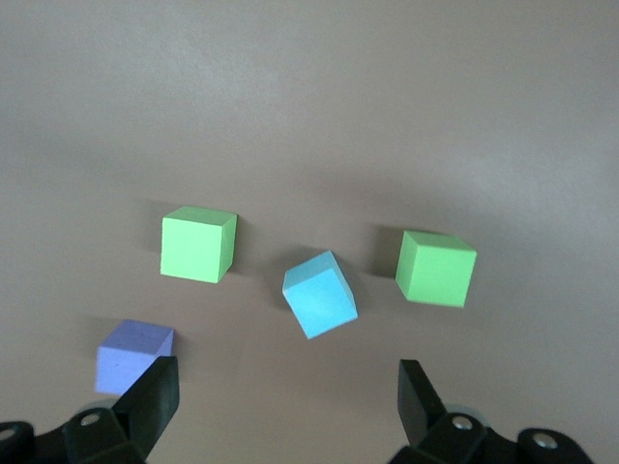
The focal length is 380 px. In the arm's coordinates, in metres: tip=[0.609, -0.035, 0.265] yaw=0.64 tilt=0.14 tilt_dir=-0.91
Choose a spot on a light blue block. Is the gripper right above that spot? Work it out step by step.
Light blue block: pixel (316, 292)
Going straight down, the gripper lands at: (302, 235)
Error right in the picture ≈ 0.015 m
Error up in the picture ≈ -0.047 m
Picture right, in the arm's axes = (cos(yaw), sin(yaw)) = (cos(0.64), sin(0.64)) = (0.802, 0.597)
Picture up, in the arm's axes = (-sin(yaw), cos(yaw)) = (-0.597, 0.802)
Move = error right × picture right + error up × picture up = 0.015 × (0.802, 0.597) + (-0.047) × (-0.597, 0.802) = (0.040, -0.029) m
New position = tip + move = (0.609, -0.035) + (0.040, -0.029) = (0.649, -0.064) m
Length of the move = √(0.040² + (-0.029)²) = 0.049 m
Lined up (within 0.02 m)? 0.049 ≥ 0.02, so no
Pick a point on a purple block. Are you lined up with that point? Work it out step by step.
Purple block: pixel (136, 343)
Going straight down, the gripper lands at: (302, 235)
Error right in the picture ≈ -0.190 m
Error up in the picture ≈ -0.115 m
Picture right, in the arm's axes = (cos(yaw), sin(yaw)) = (cos(0.64), sin(0.64)) = (0.802, 0.597)
Picture up, in the arm's axes = (-sin(yaw), cos(yaw)) = (-0.597, 0.802)
Move = error right × picture right + error up × picture up = -0.190 × (0.802, 0.597) + (-0.115) × (-0.597, 0.802) = (-0.084, -0.206) m
New position = tip + move = (0.609, -0.035) + (-0.084, -0.206) = (0.525, -0.241) m
Length of the move = √((-0.084)² + (-0.206)²) = 0.222 m
Lined up (within 0.02 m)? 0.222 ≥ 0.02, so no
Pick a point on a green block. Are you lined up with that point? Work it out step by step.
Green block: pixel (198, 234)
Going straight down, the gripper lands at: (302, 235)
Error right in the picture ≈ -0.100 m
Error up in the picture ≈ 0.016 m
Picture right, in the arm's axes = (cos(yaw), sin(yaw)) = (cos(0.64), sin(0.64)) = (0.802, 0.597)
Picture up, in the arm's axes = (-sin(yaw), cos(yaw)) = (-0.597, 0.802)
Move = error right × picture right + error up × picture up = -0.100 × (0.802, 0.597) + 0.016 × (-0.597, 0.802) = (-0.090, -0.047) m
New position = tip + move = (0.609, -0.035) + (-0.090, -0.047) = (0.519, -0.082) m
Length of the move = √((-0.090)² + (-0.047)²) = 0.102 m
Lined up (within 0.02 m)? 0.102 ≥ 0.02, so no
